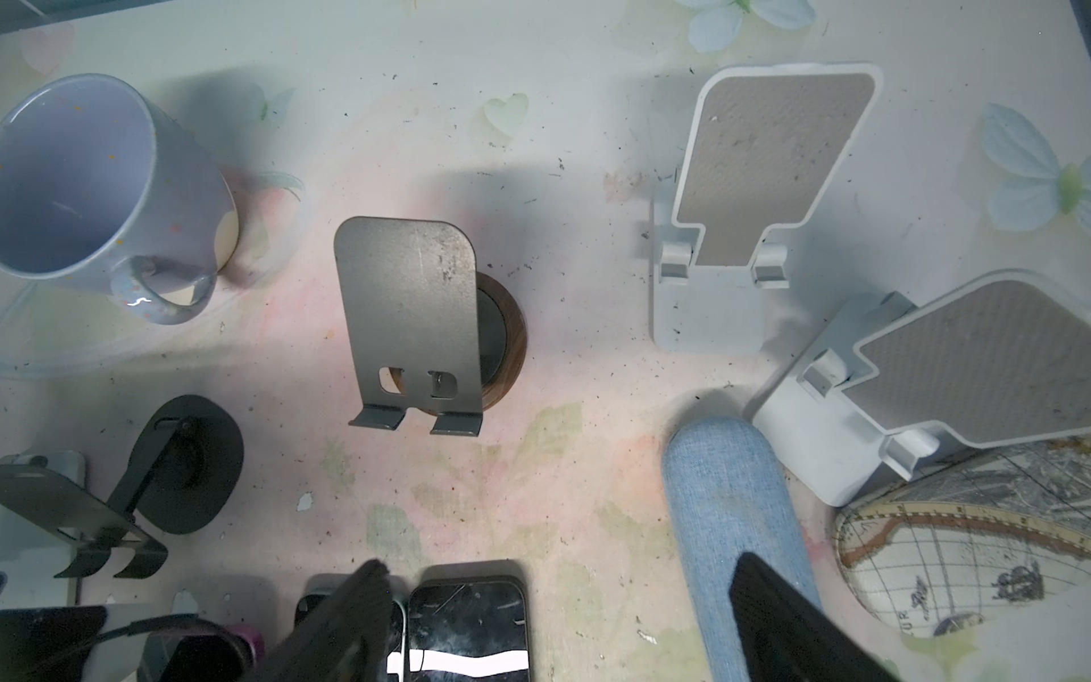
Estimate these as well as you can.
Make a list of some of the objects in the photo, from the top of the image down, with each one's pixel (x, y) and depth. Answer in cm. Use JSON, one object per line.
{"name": "black metal phone stand", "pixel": [186, 464], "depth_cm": 25.8}
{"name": "black smartphone", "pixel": [475, 629], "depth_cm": 22.4}

